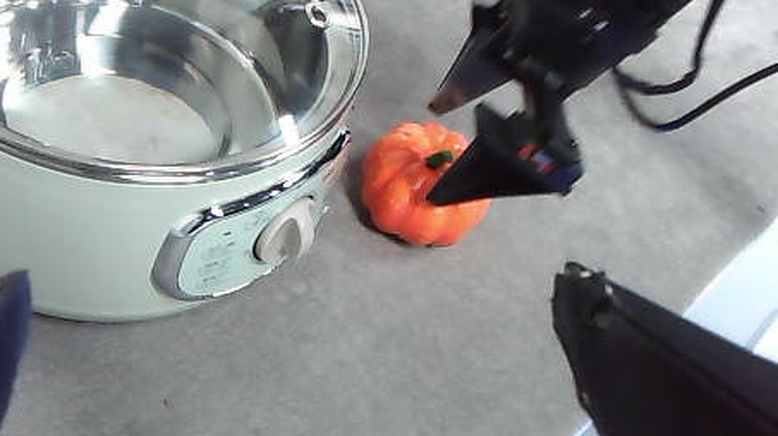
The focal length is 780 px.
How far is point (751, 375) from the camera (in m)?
0.092
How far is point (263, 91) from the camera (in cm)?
48.7
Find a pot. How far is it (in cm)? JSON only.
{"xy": [95, 186], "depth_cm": 32.0}
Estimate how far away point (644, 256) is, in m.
0.556
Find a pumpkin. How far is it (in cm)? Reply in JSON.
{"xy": [418, 186], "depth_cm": 47.7}
